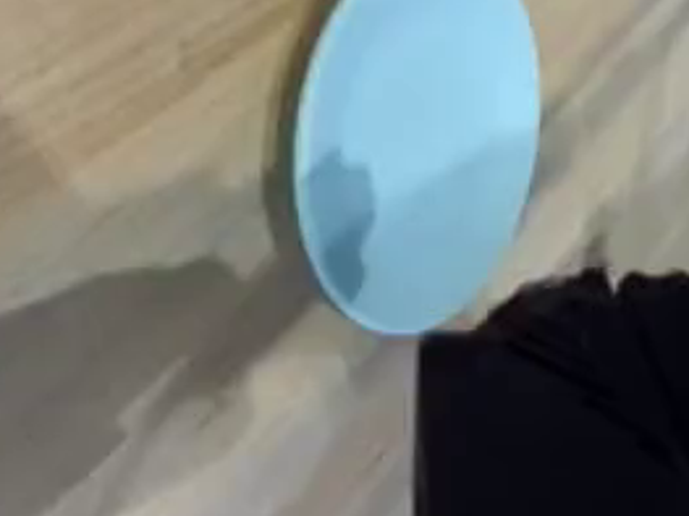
Q: Where along the depth axis is pixel (271, 244), counting from the camera? [mm]
A: 243 millimetres
Q: How far from the camera would you say pixel (352, 320) is? [mm]
A: 265 millimetres
Q: Depth check: which is nearer the camera, pixel (153, 504) or pixel (575, 134)?
A: pixel (153, 504)
Q: Could you check if pixel (533, 423) is closer to the camera than 100 millimetres?
A: no
Q: I want to know how far pixel (326, 237) is from pixel (153, 504). [mm]
A: 77 millimetres
